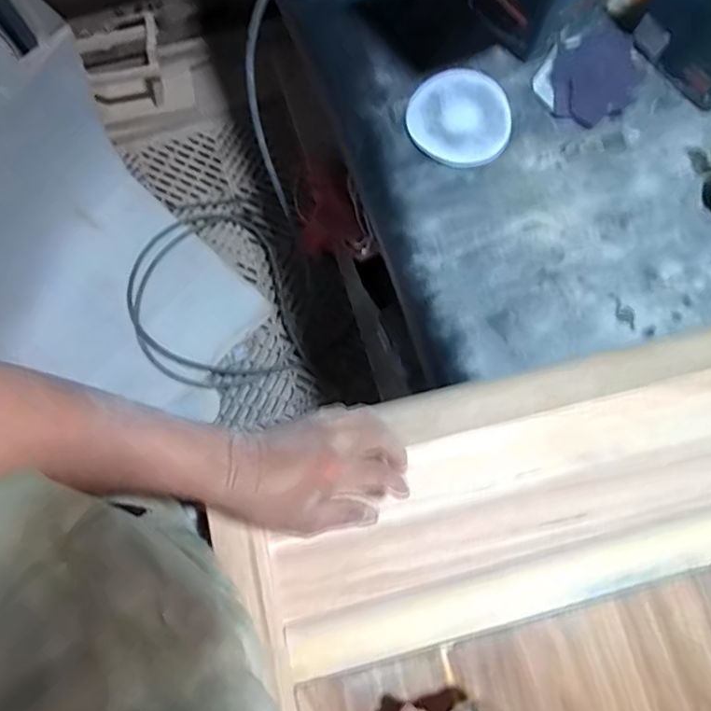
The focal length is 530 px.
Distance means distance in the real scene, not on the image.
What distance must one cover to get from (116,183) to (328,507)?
1121 mm

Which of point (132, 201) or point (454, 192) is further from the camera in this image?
point (132, 201)

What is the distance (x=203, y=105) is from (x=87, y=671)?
1446 millimetres

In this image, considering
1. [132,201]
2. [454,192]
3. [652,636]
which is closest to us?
[652,636]

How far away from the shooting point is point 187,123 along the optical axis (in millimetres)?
1377

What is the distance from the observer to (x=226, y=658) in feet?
0.805

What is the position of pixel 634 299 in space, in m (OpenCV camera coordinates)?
(0.285, -0.057, 0.532)

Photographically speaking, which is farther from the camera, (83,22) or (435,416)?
(83,22)

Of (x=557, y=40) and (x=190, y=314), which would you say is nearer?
(x=557, y=40)

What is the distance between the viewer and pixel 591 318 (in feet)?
1.735

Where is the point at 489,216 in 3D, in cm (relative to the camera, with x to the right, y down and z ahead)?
(14.2, -14.7, 55.4)

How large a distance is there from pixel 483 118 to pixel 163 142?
105.6 centimetres

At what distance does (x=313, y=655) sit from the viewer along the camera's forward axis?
417mm

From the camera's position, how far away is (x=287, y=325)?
1.244 meters

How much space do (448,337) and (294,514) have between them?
257mm

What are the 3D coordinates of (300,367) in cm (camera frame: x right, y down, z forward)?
(-12.6, 2.7, 122.1)

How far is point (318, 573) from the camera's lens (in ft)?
1.452

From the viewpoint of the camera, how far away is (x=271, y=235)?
4.223 feet

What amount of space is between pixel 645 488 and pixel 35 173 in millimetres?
1217

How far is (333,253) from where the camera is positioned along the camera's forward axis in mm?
1170

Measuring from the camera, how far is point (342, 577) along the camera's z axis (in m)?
0.442

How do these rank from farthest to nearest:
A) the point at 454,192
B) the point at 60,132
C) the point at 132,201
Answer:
the point at 132,201
the point at 60,132
the point at 454,192

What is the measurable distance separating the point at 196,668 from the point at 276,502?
13.3 centimetres
